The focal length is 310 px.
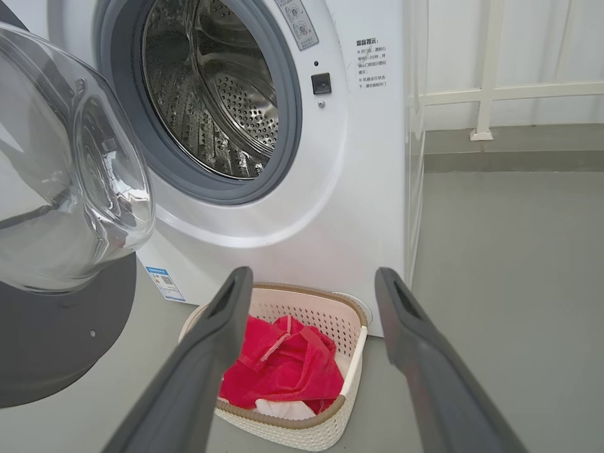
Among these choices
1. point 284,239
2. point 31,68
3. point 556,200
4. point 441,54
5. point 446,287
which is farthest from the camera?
point 441,54

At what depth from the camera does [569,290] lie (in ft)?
1.85

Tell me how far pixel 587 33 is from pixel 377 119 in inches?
38.21

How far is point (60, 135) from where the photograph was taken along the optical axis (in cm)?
29.8

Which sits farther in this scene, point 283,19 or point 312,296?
point 312,296

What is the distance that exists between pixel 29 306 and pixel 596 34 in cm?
134.0

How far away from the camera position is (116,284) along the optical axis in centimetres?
38.3

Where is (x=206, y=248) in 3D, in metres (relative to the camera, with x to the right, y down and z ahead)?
(-0.178, 0.042, 0.575)

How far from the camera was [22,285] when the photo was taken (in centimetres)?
25.3

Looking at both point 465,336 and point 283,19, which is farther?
point 465,336

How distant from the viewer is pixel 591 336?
487mm

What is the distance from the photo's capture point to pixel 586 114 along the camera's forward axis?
97.9 centimetres

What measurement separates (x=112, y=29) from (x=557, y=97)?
4.037 ft

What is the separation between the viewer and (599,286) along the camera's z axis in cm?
55.8

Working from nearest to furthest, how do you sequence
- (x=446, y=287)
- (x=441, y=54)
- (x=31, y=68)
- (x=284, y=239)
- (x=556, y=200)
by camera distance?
(x=31, y=68)
(x=284, y=239)
(x=446, y=287)
(x=556, y=200)
(x=441, y=54)

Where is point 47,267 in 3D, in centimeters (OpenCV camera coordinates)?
(-22.5, 3.6, 26.9)

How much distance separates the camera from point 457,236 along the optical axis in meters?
0.75

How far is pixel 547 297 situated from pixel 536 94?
2.214ft

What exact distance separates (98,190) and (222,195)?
0.20 metres

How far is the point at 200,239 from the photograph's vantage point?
22.17 inches

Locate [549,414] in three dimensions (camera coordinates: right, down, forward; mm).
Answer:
(337, 257, 411)

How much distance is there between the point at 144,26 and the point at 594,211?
100.4 cm

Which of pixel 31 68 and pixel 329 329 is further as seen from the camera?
pixel 329 329
